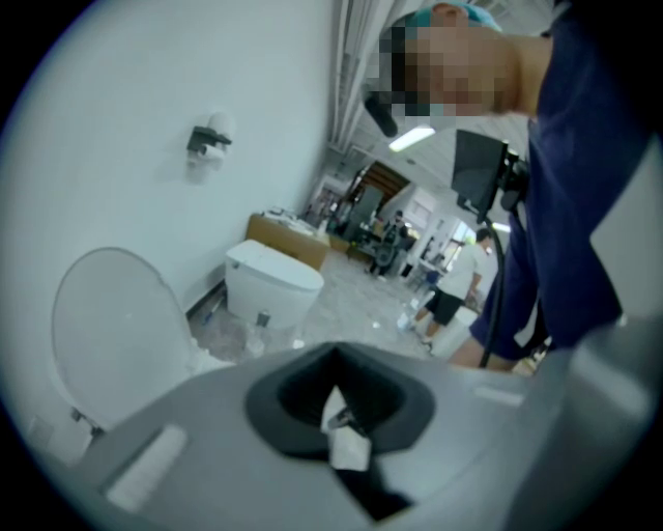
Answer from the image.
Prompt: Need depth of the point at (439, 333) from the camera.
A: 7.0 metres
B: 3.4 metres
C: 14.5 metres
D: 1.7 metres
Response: D

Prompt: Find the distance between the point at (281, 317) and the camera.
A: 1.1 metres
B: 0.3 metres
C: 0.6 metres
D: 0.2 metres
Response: A

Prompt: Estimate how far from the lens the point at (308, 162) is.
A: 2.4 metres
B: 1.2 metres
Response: A

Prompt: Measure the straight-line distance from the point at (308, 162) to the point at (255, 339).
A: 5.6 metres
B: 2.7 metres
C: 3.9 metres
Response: B

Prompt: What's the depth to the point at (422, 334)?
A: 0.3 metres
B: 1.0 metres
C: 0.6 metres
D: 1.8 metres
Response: D

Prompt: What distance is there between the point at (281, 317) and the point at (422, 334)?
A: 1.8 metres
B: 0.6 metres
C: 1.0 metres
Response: A

